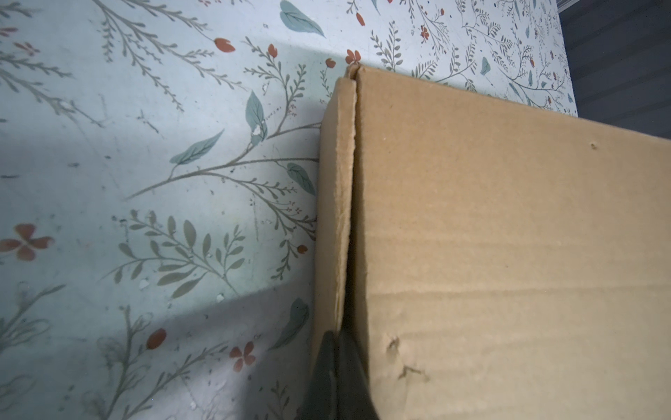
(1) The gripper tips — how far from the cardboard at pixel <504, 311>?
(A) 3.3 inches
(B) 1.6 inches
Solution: (A) 3.3 inches
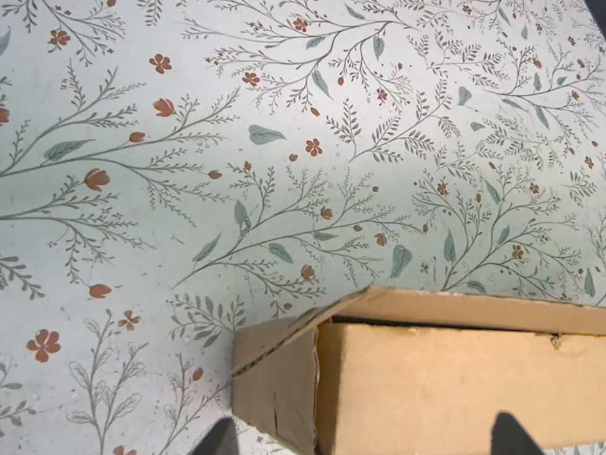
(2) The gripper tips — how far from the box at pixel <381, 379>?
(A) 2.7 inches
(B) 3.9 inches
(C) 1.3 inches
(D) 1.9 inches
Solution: (A) 2.7 inches
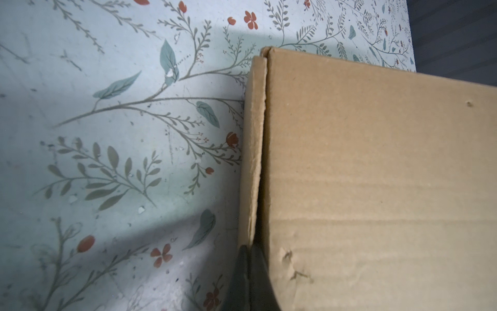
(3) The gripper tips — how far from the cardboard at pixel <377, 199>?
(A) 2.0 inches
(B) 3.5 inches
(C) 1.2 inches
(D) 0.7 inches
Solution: (B) 3.5 inches
